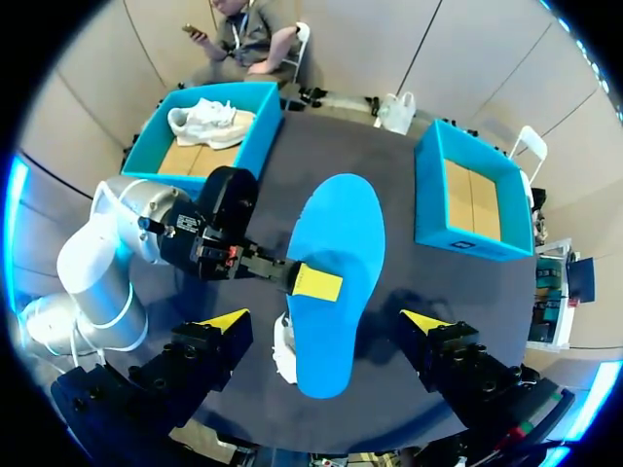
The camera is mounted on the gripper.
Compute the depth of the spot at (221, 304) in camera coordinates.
Its depth is about 41.0 centimetres.

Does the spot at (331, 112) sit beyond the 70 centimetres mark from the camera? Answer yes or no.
yes

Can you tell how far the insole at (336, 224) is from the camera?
Looks like 18.8 centimetres.

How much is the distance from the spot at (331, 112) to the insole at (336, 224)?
Around 168.2 centimetres.

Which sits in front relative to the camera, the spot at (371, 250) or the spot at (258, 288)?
The spot at (371, 250), I think.

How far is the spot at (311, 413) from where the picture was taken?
Around 36.8 centimetres.

